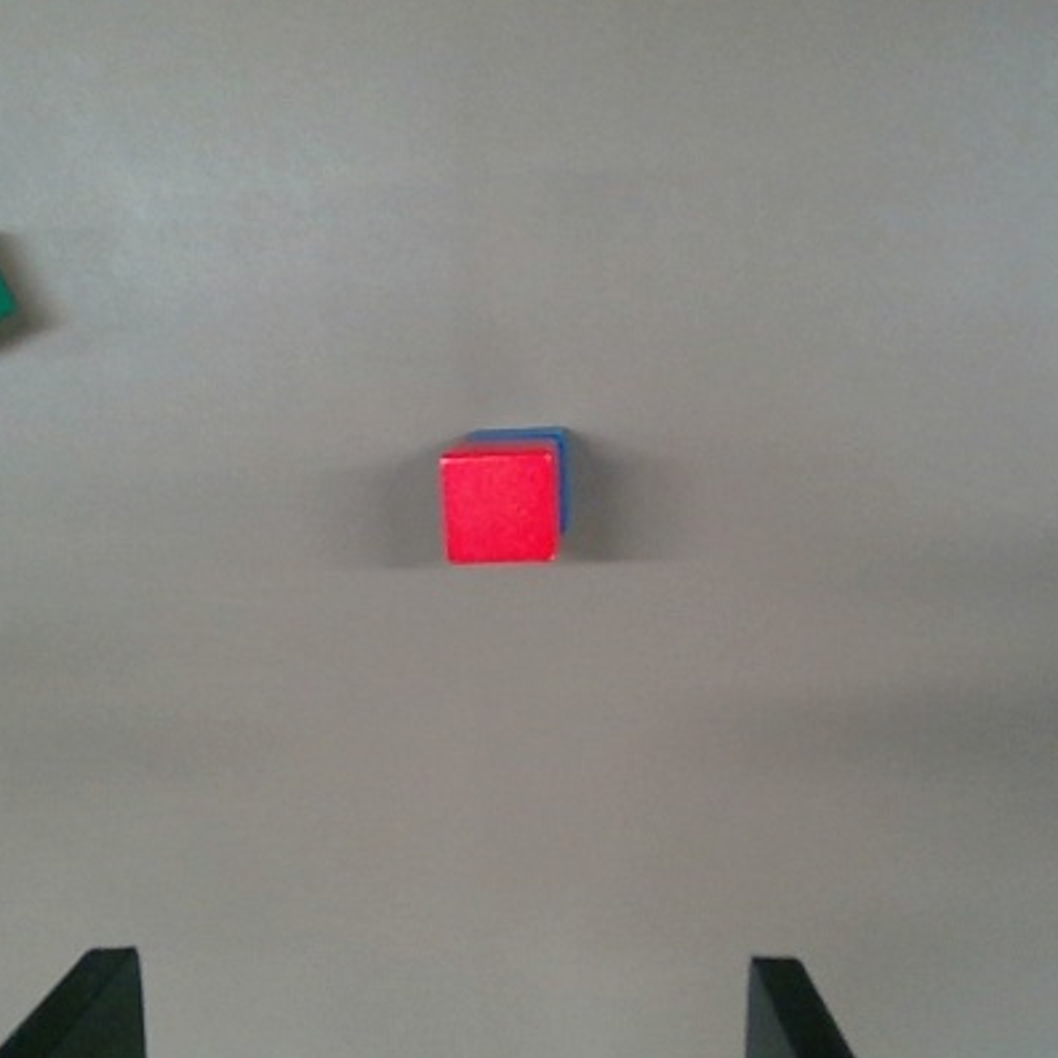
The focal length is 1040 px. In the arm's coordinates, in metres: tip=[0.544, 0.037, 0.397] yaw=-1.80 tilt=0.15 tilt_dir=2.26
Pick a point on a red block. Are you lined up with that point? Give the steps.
Red block: pixel (497, 483)
Where the gripper would land: (562, 545)
Gap right in the image ~ -0.024 m
Gap up in the image ~ 0.046 m
Image right, in the arm's axes = (cos(yaw), sin(yaw)) = (cos(-1.80), sin(-1.80)) = (-0.227, -0.974)
Image up, in the arm's axes = (-sin(yaw), cos(yaw)) = (0.974, -0.227)
Move = gap right * image right + gap up * image up = -0.024 * (-0.227, -0.974) + 0.046 * (0.974, -0.227) = (0.050, 0.013) m
Goal = tip + move = (0.544, 0.037) + (0.050, 0.013) = (0.594, 0.050) m
Distance to move = sqrt(0.050**2 + 0.013**2) = 0.052 m
Lined up (within 0.02 m)? 0.052 >= 0.02, so no
